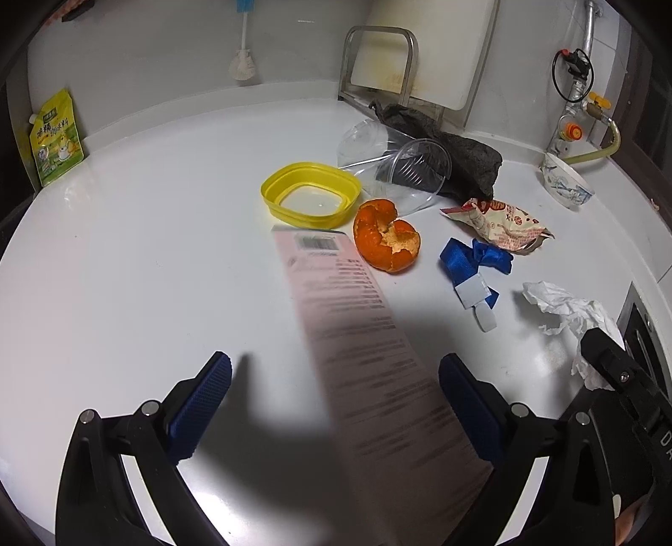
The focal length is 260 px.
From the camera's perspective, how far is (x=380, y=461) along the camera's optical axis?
0.324 feet

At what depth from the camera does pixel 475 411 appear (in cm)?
7.3

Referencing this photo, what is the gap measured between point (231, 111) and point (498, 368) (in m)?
0.515

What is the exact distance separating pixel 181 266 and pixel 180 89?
40.9cm

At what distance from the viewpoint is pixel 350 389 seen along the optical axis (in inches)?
4.79

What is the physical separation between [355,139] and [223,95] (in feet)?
1.120

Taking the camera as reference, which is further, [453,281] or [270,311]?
[453,281]

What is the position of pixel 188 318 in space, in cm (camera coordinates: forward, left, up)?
(13.5, 8.8, -2.6)

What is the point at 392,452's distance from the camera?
10.2cm

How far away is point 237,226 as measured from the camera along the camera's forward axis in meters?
0.186

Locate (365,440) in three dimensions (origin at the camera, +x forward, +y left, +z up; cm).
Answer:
(10.5, -1.4, -8.0)

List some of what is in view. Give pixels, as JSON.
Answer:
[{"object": "metal rack", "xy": [412, 61]}]

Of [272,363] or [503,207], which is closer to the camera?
[272,363]

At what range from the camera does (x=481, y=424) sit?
0.067 metres

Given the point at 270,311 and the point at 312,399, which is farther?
the point at 270,311

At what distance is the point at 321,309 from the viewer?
0.149m

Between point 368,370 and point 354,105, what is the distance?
466 millimetres

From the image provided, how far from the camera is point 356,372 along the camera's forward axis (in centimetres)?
12.8
